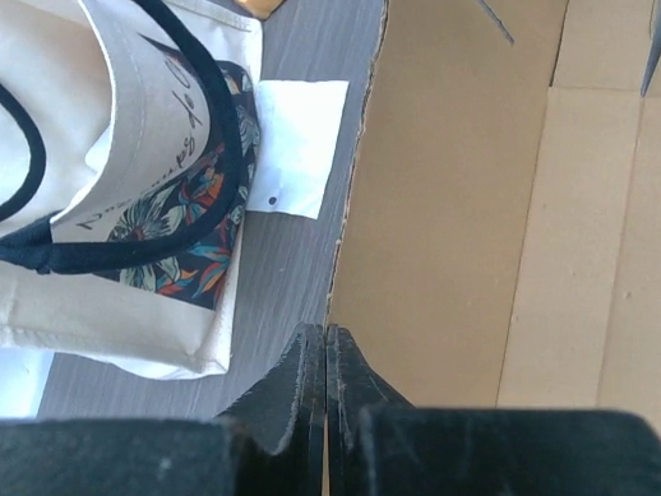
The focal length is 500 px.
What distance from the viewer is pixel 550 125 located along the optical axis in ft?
1.14

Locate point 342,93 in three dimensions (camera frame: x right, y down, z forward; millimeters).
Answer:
(11, -134, 442)

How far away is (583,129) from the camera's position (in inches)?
13.43

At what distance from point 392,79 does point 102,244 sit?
0.16 metres

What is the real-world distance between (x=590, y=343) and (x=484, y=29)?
20.3 centimetres

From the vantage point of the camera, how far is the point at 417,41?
22.1cm

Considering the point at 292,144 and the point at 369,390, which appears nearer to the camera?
the point at 369,390

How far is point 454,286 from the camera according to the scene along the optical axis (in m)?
0.27

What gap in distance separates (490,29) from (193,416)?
388 millimetres

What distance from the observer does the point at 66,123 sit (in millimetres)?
473

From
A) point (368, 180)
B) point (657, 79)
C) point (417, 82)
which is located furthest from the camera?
point (657, 79)

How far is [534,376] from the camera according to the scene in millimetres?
326

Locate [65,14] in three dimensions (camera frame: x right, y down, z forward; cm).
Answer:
(-21.0, -18.5, 40.6)

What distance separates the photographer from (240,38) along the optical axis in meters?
0.49

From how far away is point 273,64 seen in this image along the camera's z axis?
1.594 feet

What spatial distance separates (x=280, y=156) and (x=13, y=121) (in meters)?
0.23

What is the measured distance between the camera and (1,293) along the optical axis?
0.27m

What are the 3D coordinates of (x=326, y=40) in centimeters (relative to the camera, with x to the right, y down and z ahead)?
(-0.4, -18.8, 46.3)

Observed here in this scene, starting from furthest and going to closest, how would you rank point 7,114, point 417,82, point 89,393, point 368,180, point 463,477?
point 89,393
point 7,114
point 417,82
point 368,180
point 463,477

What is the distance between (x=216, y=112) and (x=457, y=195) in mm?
171

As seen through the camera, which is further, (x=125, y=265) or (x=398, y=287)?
(x=125, y=265)

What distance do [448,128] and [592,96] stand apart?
15.7 cm

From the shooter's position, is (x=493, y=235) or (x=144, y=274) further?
(x=144, y=274)
